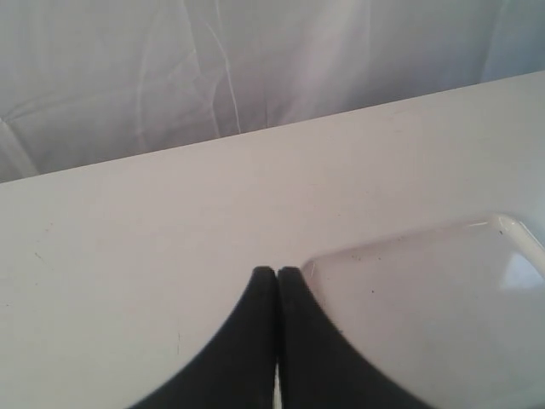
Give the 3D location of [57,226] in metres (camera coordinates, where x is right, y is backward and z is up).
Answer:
(-0.262, -0.520, -0.050)

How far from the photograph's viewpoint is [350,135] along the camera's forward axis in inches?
24.99

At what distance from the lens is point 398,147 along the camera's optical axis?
60.3 cm

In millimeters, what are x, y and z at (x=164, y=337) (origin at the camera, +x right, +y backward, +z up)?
(-99, -394, -142)

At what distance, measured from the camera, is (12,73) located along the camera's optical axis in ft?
1.810

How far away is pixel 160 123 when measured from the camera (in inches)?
25.35

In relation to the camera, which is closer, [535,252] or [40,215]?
[535,252]

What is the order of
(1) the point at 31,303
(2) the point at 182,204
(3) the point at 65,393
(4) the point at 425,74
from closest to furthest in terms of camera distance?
1. (3) the point at 65,393
2. (1) the point at 31,303
3. (2) the point at 182,204
4. (4) the point at 425,74

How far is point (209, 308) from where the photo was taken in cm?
41.6

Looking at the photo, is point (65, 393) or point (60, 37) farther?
point (60, 37)

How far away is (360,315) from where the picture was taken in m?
0.401

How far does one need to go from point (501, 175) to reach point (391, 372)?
0.320 m

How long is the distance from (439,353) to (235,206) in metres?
0.276

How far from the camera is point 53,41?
0.540 m

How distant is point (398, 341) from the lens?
0.380 m

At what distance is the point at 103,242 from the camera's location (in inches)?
19.42

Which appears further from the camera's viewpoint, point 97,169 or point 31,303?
point 97,169

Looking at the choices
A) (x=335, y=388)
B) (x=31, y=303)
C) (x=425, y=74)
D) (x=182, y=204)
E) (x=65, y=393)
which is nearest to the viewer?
(x=335, y=388)

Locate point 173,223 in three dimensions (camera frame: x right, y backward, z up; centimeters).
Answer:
(-11.9, -51.0, -4.6)

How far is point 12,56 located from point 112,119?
14.3cm

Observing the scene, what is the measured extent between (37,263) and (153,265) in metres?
0.133

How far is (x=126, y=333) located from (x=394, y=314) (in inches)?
10.04

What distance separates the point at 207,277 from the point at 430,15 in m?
0.514
